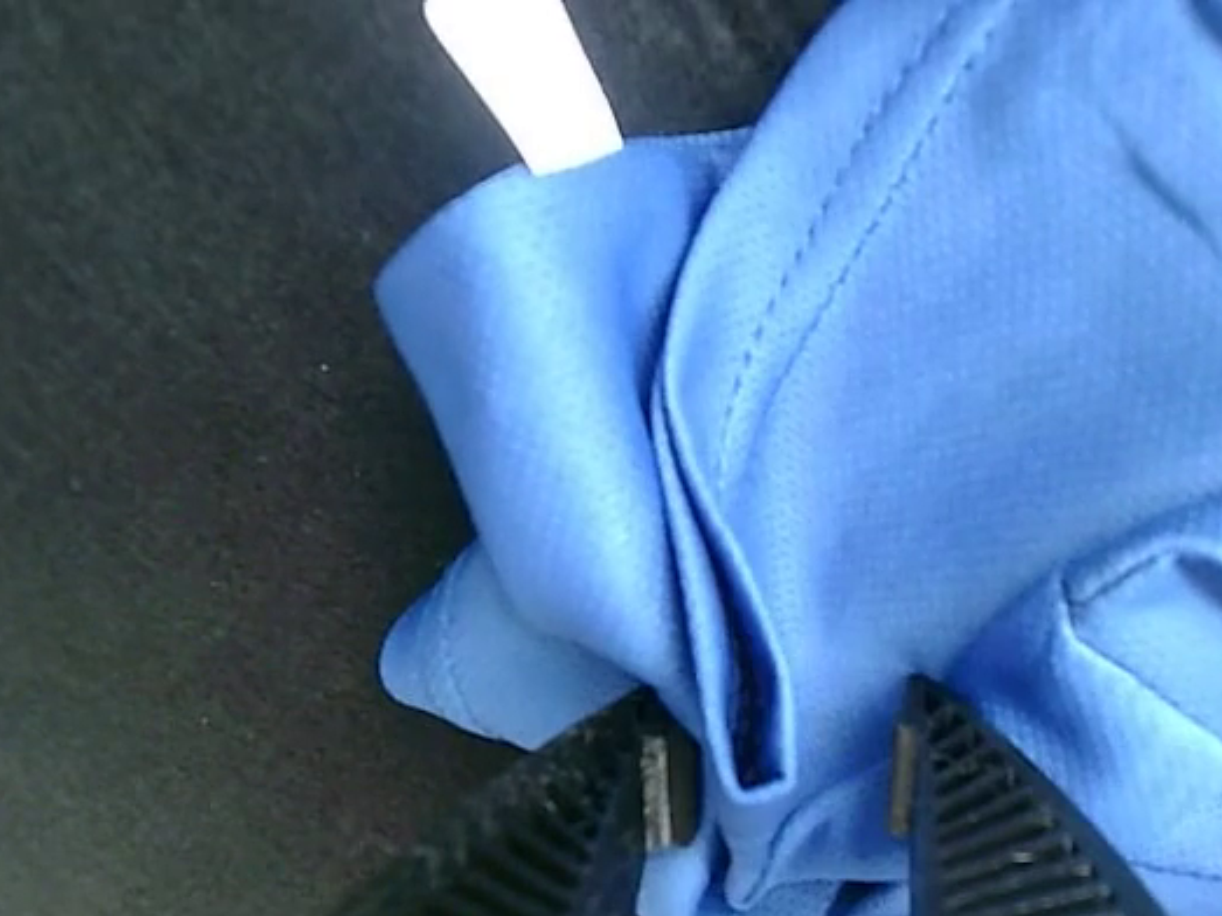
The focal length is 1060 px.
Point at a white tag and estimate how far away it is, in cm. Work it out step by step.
Location: (524, 82)
Opposite edges: (479, 95), (583, 46)
Span in pixels = sqrt((583 - 479)^2 + (95 - 46)^2) = 115 px
Actual span ≈ 1.5 cm
Depth = focal length * actual span / span in pixels = 1060 * 1.5 / 115 = 13.8 cm
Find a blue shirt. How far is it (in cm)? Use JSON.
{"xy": [1085, 349], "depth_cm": 12.3}
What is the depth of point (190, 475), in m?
0.160
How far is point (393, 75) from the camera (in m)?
0.136
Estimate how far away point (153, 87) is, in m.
0.138
